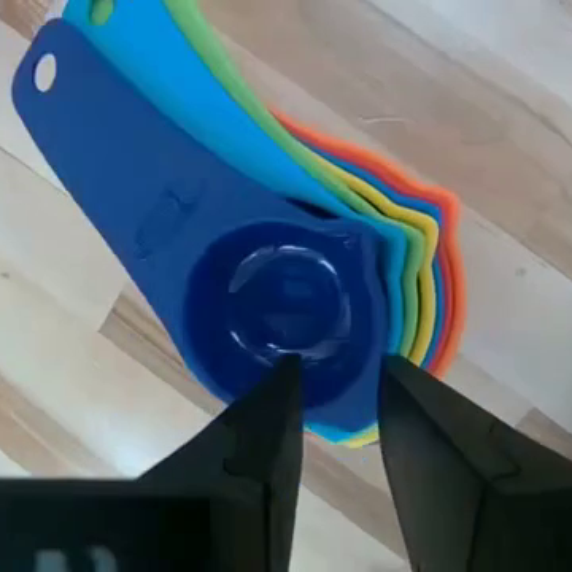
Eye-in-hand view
Horizontal side of the fingertips where the outer rims @ (x=421, y=286) appears: right
The horizontal direction the outer rims @ (x=421, y=286) must move in the image to reach the dark blue bowl @ (x=275, y=310) is left.
